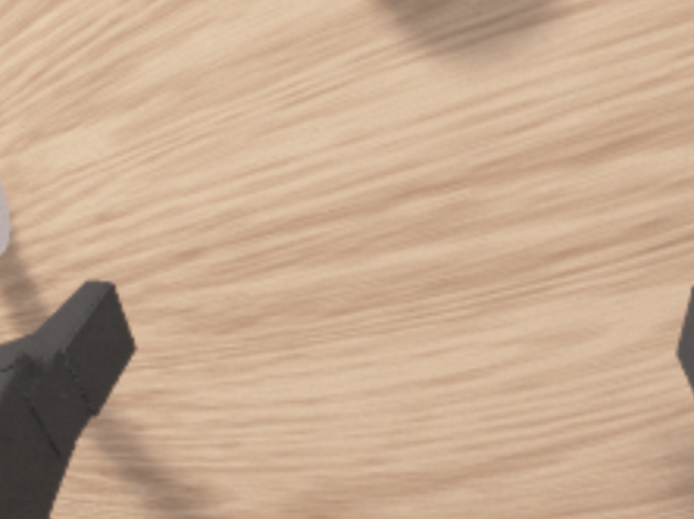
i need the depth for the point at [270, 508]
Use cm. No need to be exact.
42 centimeters
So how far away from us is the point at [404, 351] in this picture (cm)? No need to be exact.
32 centimeters
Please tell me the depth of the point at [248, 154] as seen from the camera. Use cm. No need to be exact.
32 centimeters
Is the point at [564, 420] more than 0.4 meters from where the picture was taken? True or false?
False
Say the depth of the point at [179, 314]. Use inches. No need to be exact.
15 inches
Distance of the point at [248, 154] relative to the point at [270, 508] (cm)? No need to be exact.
26 centimeters
